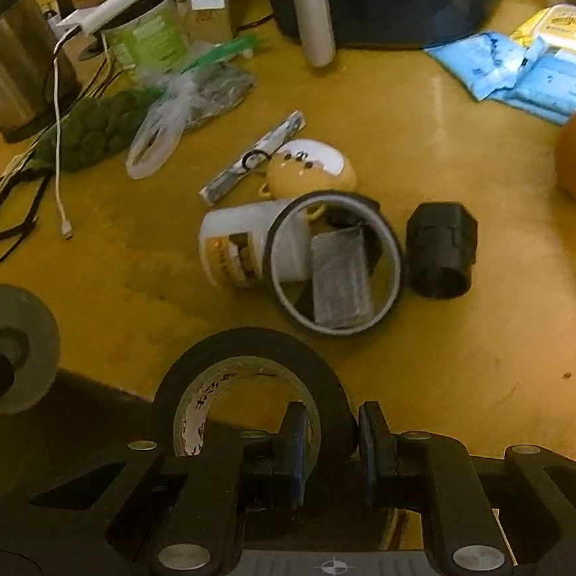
### If the wrist camera rolled 180 degrees about its lens axis, on which side of the black cap @ [440, 249] would the white jar @ [233, 249] appear, left or right?
Right

### If the black cap @ [440, 249] were dragged vertically to the bottom of the photo, would the bottom-right quarter contain it?
Yes

